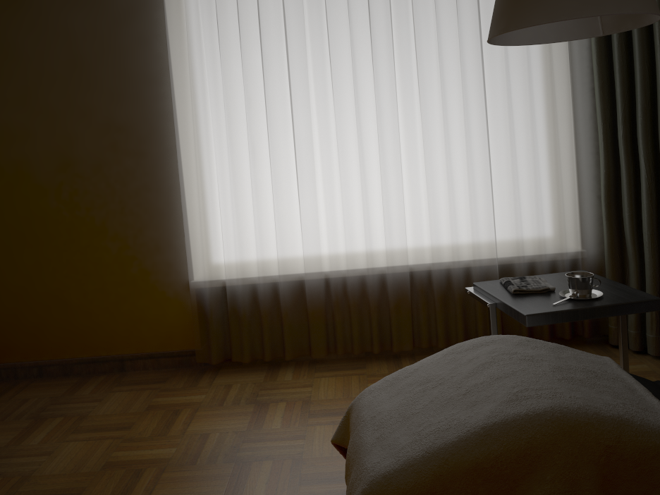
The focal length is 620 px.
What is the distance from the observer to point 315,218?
3234mm

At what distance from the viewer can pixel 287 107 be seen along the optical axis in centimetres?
317

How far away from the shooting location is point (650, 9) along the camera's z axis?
1.52 m

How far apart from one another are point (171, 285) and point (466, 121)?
179cm

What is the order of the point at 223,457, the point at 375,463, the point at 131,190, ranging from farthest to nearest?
1. the point at 131,190
2. the point at 223,457
3. the point at 375,463

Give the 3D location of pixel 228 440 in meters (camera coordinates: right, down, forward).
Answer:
(-0.41, 0.77, 2.60)

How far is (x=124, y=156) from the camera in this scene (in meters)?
3.31

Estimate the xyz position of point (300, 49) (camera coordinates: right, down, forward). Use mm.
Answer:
(-152, -1005, 3087)

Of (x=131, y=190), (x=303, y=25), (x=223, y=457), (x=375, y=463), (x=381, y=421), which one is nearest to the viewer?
(x=375, y=463)

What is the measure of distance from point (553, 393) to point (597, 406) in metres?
0.10

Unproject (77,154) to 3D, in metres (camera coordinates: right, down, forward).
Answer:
(-1.36, -0.50, 3.31)

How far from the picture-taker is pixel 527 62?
3.07 meters

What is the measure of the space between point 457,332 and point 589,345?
674 millimetres

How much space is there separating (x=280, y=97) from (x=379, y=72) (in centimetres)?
53

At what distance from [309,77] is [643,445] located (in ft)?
7.52

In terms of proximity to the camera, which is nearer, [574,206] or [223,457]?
[223,457]

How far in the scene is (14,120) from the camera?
10.8ft

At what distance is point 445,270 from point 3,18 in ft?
8.87

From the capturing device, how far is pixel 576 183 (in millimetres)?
3168

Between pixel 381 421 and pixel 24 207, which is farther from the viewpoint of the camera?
pixel 24 207

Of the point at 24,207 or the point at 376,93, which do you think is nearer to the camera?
the point at 376,93

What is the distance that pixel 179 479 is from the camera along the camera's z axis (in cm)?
233

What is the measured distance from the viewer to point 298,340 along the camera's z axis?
11.1 feet
